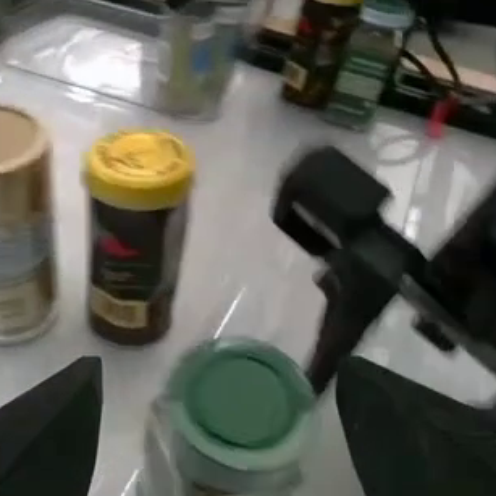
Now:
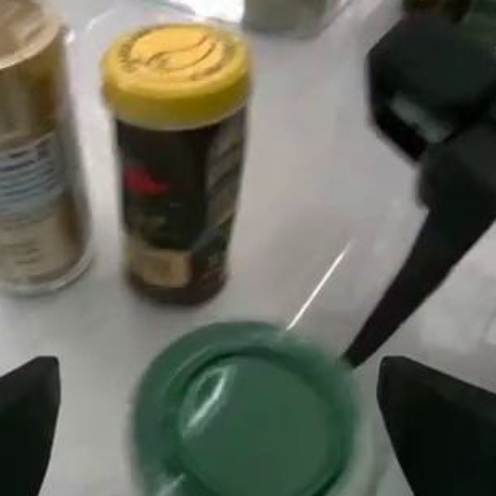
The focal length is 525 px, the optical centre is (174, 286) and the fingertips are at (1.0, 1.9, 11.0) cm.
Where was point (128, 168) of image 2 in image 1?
[100, 238]
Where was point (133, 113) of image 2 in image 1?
[111, 197]
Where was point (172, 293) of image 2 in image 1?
[132, 335]
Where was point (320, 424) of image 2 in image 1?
[275, 398]
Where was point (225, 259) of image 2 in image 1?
[171, 307]
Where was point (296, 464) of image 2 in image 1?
[264, 422]
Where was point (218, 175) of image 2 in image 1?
[171, 243]
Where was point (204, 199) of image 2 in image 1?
[161, 261]
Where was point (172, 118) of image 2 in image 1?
[141, 202]
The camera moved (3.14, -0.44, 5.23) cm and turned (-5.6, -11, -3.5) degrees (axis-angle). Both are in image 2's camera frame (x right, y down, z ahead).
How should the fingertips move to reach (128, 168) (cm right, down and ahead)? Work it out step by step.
In image 1: (100, 238)
Lens distortion: small
Corrected for the turn = (100, 238) rotated by (5.6, 11, 3.5) degrees = (206, 185)
Disparity in x = 206 - 128 = 78 px
Pixels from centre = 206 - 174 = 32 px
Depth = (focal length * move right - pixels from centre * move ahead) / disparity = (525 * 3.14 - 32 * 5.23) / 78 = (1648.5 - 167.36) / 78 = 1481.14 / 78 = 19.0 cm
Right of the camera = (x - centre x) * depth / focal length = (128 - 174) * 19.0 / 525 = -1.7 cm
Down from the camera = (y - centre y) * depth / focal length = (168 - 286) * 19.0 / 525 = -4.3 cm
Offset = (right, down, depth) - fingertips = (-1.7, -4.3, 19.0) - (1.0, 1.9, 11.0) = (-2.7, -6.2, 8.0) cm
Is that point where the fingertips would close? no
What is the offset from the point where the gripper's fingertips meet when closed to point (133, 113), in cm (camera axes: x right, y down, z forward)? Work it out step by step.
In image 1: (111, 197)
Lens distortion: small
Corrected for the turn = (111, 197) rotated by (5.6, 11, 3.5) degrees = (219, 143)
Disparity in x = 219 - 133 = 86 px
Pixels from centre = 219 - 174 = 45 px
Depth = (focal length * move right - pixels from centre * move ahead) / disparity = (525 * 3.14 - 45 * 5.23) / 86 = (1648.5 - 235.35) / 86 = 1413.15 / 86 = 16.4 cm
Right of the camera = (x - centre x) * depth / focal length = (133 - 174) * 16.4 / 525 = -1.3 cm
Down from the camera = (y - centre y) * depth / focal length = (113 - 286) * 16.4 / 525 = -5.4 cm
Offset = (right, down, depth) - fingertips = (-1.3, -5.4, 16.4) - (1.0, 1.9, 11.0) = (-2.3, -7.3, 5.4) cm
Is that point where the fingertips would close? no
